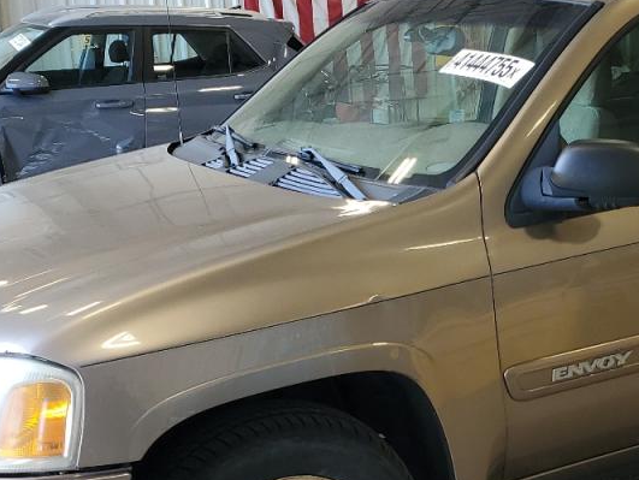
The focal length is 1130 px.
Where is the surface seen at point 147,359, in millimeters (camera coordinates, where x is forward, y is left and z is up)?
(2453, 362, -256)

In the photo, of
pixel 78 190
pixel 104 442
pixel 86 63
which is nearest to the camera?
pixel 104 442

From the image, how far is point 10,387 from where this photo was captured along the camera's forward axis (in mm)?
2448

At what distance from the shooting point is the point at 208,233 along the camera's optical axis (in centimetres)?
280

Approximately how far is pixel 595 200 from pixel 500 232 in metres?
0.25

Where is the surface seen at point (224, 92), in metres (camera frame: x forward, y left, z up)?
(8.84, 0.70, 1.11)

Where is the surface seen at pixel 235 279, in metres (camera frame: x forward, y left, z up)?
(2.58, 0.19, -0.09)

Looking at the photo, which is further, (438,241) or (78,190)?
(78,190)

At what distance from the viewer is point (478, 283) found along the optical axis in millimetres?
2767

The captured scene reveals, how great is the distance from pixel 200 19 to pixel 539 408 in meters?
6.52

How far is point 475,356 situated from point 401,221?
0.38 meters

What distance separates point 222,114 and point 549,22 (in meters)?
5.83

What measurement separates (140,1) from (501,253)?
11.9m

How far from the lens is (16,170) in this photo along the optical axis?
853 centimetres

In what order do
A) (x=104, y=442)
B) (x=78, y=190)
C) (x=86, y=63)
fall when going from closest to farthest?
(x=104, y=442), (x=78, y=190), (x=86, y=63)

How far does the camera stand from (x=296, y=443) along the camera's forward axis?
8.61ft

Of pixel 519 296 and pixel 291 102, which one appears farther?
pixel 291 102

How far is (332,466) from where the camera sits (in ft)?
8.73

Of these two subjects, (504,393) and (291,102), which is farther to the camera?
(291,102)

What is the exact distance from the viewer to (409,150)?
307 centimetres

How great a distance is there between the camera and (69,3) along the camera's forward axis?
44.7 ft

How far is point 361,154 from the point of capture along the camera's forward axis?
3.18 metres

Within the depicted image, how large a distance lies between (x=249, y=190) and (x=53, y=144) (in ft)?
18.7
